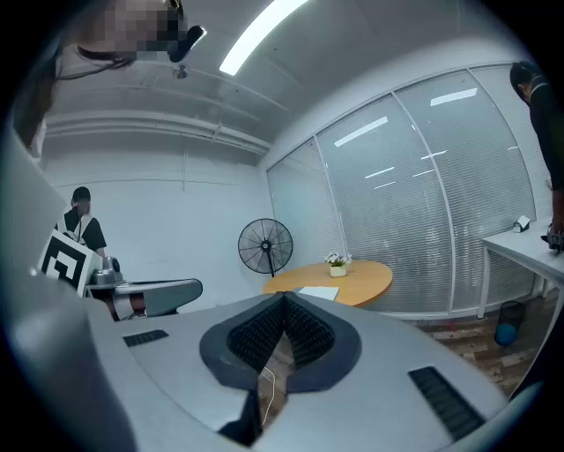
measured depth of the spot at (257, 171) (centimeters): 252
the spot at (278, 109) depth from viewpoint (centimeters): 202
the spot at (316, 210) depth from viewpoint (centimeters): 170
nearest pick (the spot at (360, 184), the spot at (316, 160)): spot at (360, 184)
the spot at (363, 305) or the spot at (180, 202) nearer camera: spot at (363, 305)
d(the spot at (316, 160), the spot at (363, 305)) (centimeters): 168
